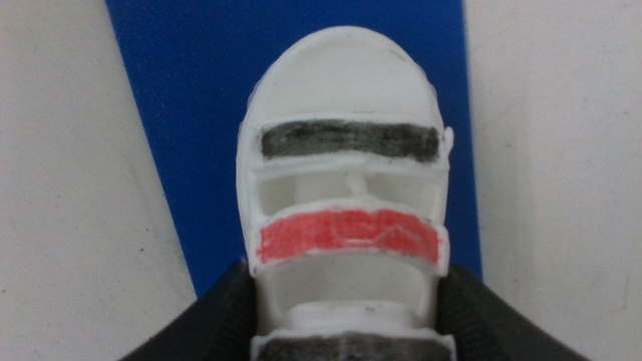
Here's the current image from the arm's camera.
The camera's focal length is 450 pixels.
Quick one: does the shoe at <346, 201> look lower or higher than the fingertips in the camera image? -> higher
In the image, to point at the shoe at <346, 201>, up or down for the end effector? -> up
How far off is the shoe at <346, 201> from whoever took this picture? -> 9.3 centimeters
